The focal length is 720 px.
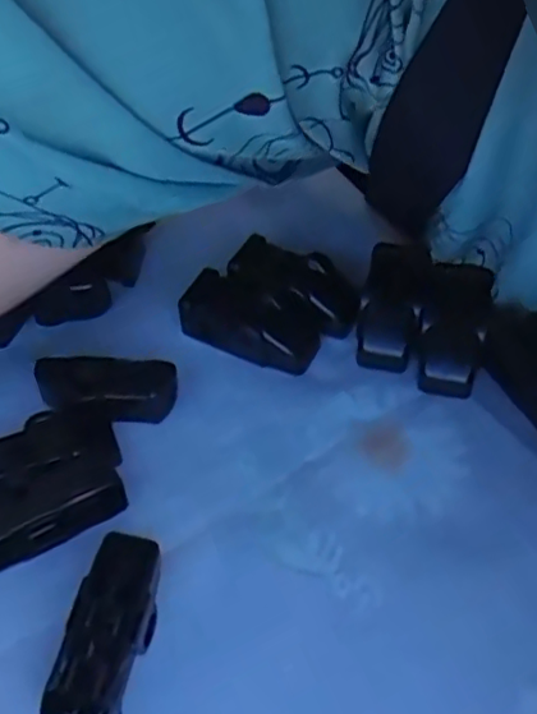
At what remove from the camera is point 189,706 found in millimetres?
187

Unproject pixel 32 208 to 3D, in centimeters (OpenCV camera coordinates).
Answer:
(-5.9, -3.7, 17.6)

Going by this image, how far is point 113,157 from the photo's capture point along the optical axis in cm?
16.5

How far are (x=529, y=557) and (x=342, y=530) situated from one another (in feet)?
0.175

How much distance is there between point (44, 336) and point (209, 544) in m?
0.106

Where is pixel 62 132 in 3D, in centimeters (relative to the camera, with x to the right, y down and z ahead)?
(-4.5, -4.9, 15.4)

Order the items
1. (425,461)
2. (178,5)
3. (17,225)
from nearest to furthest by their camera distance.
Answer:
(178,5) → (17,225) → (425,461)

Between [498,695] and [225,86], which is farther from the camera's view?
[498,695]

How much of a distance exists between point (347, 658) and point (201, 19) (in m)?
0.162

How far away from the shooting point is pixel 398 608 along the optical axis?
0.201m

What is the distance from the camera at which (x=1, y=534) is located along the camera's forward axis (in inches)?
7.88

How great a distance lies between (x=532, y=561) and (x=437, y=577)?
2.7cm

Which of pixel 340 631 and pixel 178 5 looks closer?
pixel 178 5

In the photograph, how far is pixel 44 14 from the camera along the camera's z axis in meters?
0.143

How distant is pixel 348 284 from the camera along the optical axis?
267 mm

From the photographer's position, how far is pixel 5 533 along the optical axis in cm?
20.0

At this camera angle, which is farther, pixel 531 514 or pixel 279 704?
pixel 531 514

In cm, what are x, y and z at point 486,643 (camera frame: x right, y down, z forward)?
(5.8, 7.6, 19.6)

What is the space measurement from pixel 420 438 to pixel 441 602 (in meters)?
0.054

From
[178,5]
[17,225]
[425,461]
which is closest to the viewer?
[178,5]

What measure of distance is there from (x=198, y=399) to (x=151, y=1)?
0.140 meters

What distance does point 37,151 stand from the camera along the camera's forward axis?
0.154 m

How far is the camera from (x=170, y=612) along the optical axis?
0.203m
